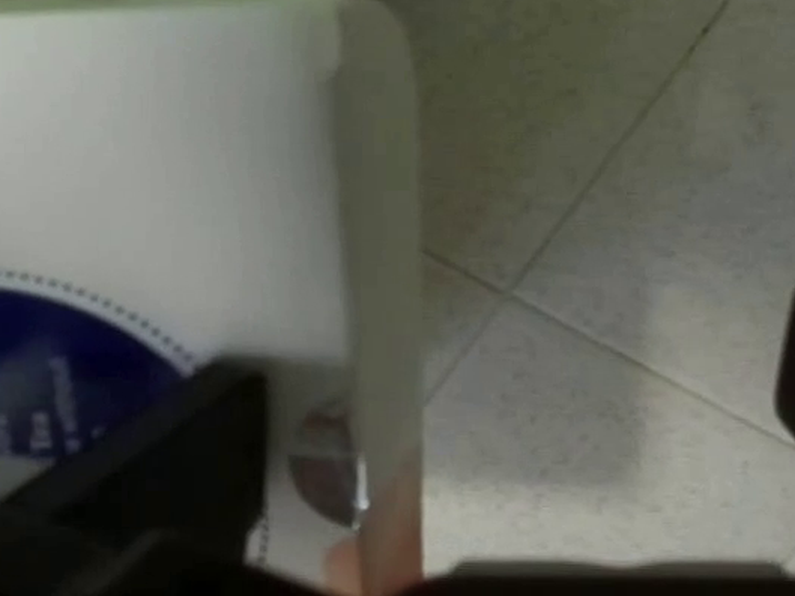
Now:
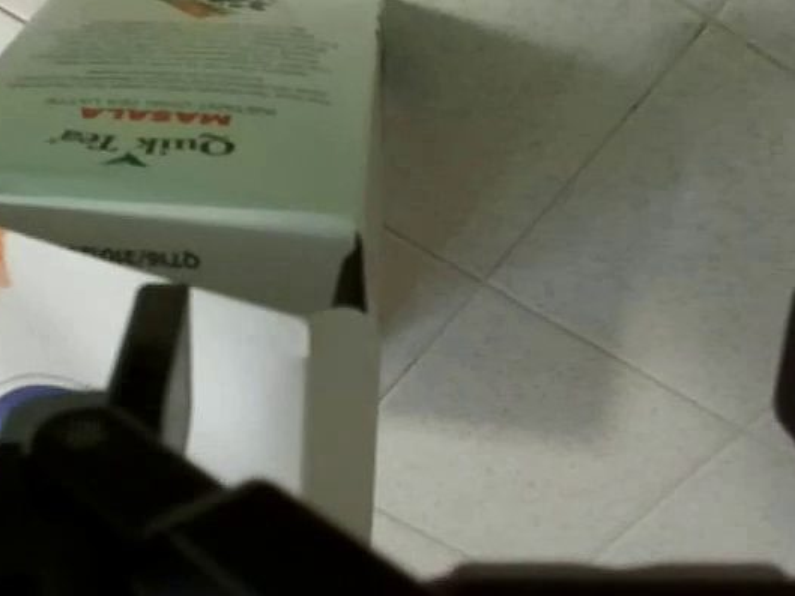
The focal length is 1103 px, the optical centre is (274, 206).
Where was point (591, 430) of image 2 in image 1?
[659, 494]
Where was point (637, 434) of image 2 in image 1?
[724, 499]
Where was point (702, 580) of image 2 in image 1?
on the gripper
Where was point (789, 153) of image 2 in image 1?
out of view
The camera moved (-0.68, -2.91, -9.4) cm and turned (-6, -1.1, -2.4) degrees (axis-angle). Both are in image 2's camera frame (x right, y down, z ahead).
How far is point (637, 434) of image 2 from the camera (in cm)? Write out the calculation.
Same point in image 1: (724, 499)
Lens distortion: small
Corrected for the turn = (724, 499) rotated by (6, 1.1, 2.4) degrees = (728, 399)
Shift in x = 728 - 637 = 91 px
Pixels from centre = 728 - 274 = 454 px
Depth = (focal length * move right - pixels from centre * move ahead) / shift = (1103 * (-0.68) - 454 * (-9.4)) / 91 = (-750.04 - (-4267.6)) / 91 = 3517.56 / 91 = 38.7 cm
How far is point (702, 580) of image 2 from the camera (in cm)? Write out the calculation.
Same point in image 1: it moves with the camera, so can't triangulate
Estimated depth: about 9.6 cm
